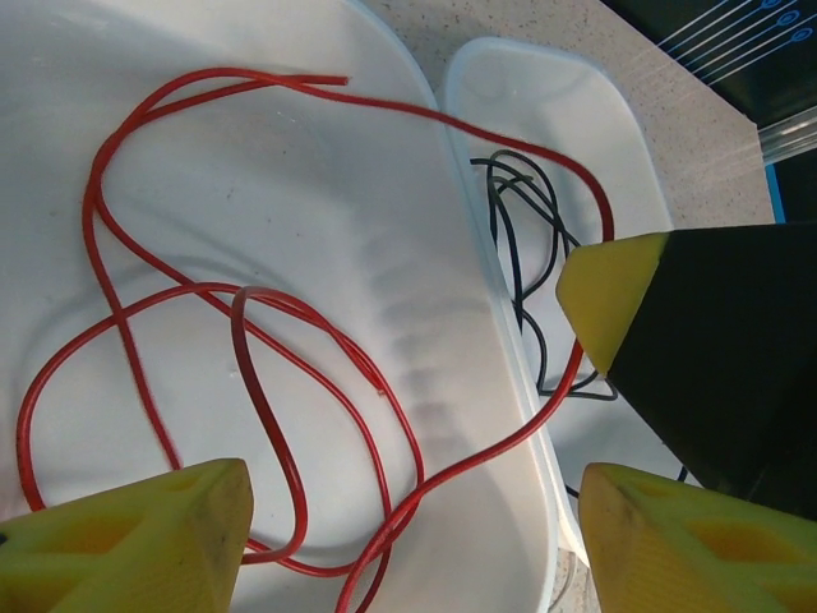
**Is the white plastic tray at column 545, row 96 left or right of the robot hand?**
right

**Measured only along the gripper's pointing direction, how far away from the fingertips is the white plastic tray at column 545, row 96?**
24 centimetres

